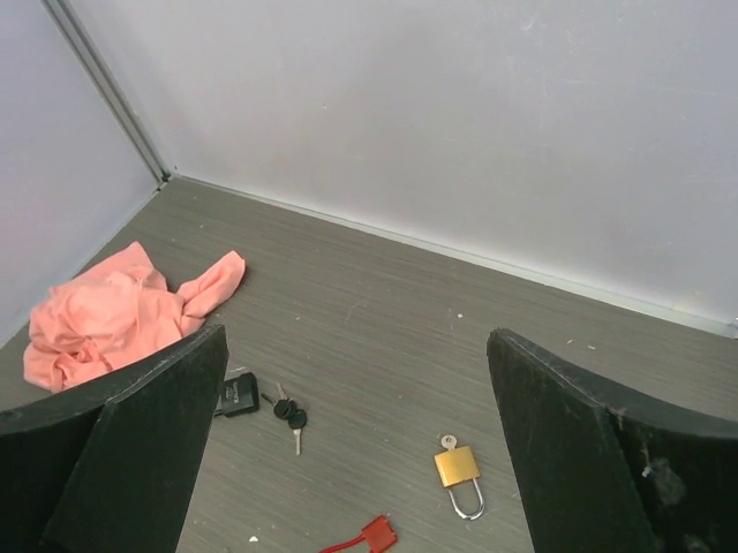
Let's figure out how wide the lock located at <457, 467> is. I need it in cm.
Best guess: 4.9 centimeters.
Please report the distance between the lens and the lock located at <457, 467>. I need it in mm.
Maybe 568 millimeters.
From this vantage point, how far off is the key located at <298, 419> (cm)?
Somewhere near 63.8 centimeters.
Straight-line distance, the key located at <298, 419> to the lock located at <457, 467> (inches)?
My estimate is 8.8 inches.
